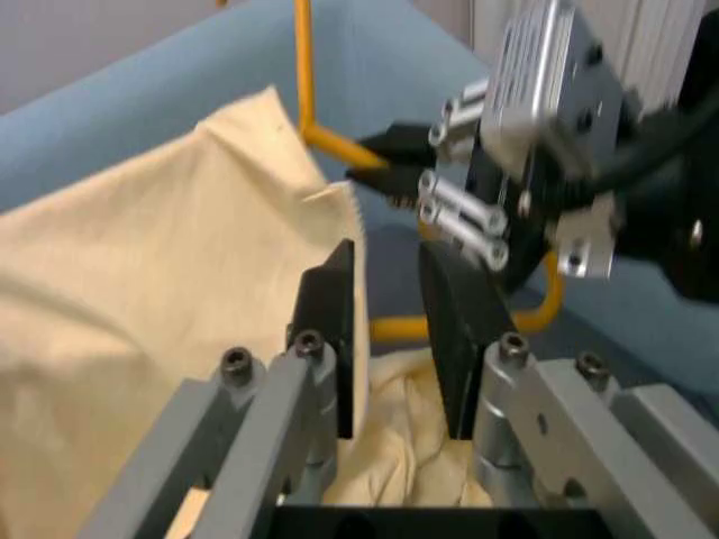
dist the spot at pixel (115, 81) to the spot at pixel (516, 145) in cm? about 57cm
How far away from the viewer does the spot at pixel (258, 37) sit in cm? about 59cm
Report the depth value at the spot at pixel (516, 145). Measure in cm. about 15cm
Need the camera-distance difference: the spot at pixel (663, 38) minus the spot at pixel (115, 81). Measure in cm. about 26cm
